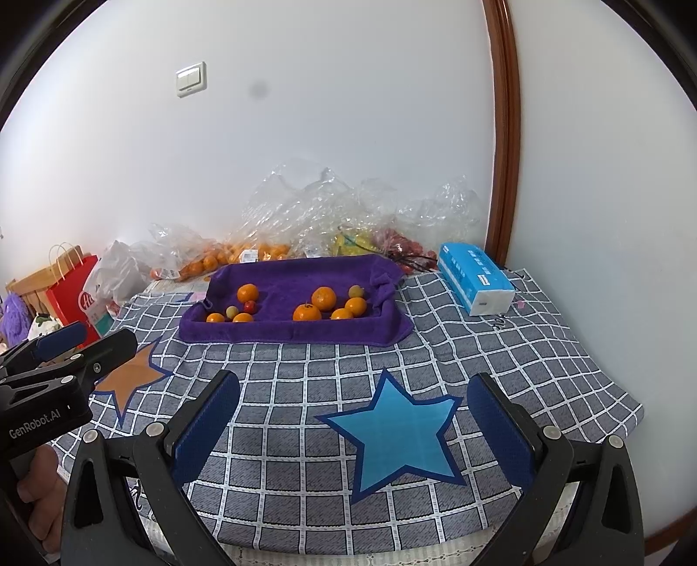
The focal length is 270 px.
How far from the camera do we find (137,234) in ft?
2.04

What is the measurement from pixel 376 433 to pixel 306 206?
50.5 centimetres

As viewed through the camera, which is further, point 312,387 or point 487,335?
point 487,335

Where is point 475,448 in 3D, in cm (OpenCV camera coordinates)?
(13.0, 16.2, 23.3)

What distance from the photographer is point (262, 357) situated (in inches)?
14.70

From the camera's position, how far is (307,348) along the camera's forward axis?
15.16 inches

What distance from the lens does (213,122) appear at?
492mm

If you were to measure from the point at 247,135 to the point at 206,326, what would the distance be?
0.46 meters

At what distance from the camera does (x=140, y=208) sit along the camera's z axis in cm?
58.2

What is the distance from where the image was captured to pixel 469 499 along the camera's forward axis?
0.19 meters

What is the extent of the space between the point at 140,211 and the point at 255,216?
41.2cm

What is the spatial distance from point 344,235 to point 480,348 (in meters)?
0.37

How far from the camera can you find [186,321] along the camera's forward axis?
0.39 meters

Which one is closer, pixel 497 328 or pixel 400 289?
pixel 497 328

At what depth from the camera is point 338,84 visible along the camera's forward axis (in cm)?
47.6

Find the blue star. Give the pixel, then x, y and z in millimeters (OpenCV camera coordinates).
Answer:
(399, 429), at (50, 146, 267)

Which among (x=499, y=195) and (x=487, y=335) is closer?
(x=487, y=335)

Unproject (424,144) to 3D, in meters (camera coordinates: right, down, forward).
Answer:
(0.174, -0.373, 0.566)
